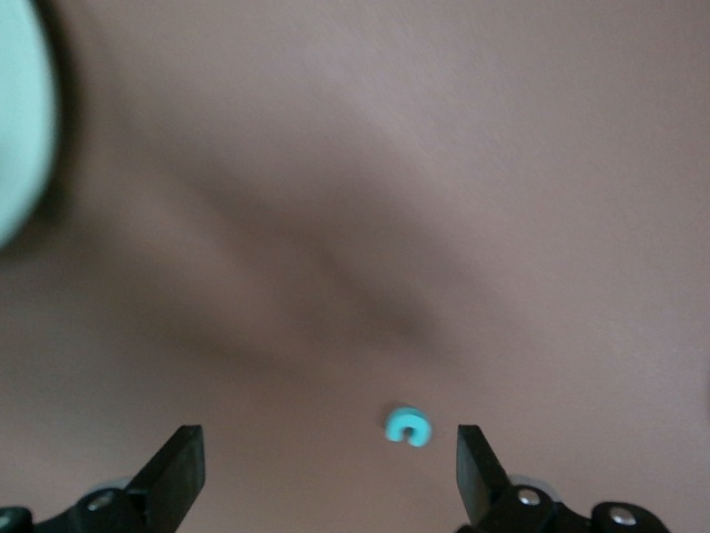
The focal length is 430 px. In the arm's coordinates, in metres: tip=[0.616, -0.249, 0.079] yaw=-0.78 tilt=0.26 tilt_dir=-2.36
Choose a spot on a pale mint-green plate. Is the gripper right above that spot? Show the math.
Pale mint-green plate: at (28, 91)
Spot straight below the gripper: (340, 329)
Offset right in the image ≈ -0.139 m
Offset up in the image ≈ 0.128 m
Image right, in the arm's axes = (cos(yaw), sin(yaw)) = (cos(-0.78), sin(-0.78)) = (0.711, -0.703)
Image up, in the arm's axes = (-sin(yaw), cos(yaw)) = (0.703, 0.711)
Move = offset right * image right + offset up * image up = -0.139 * (0.711, -0.703) + 0.128 * (0.703, 0.711) = (-0.009, 0.189) m
New position = tip + move = (0.616, -0.249) + (-0.009, 0.189) = (0.607, -0.060) m
Length of the move = sqrt((-0.009)^2 + 0.189^2) = 0.189 m
Lined up (within 0.02 m)? 0.189 >= 0.02, so no
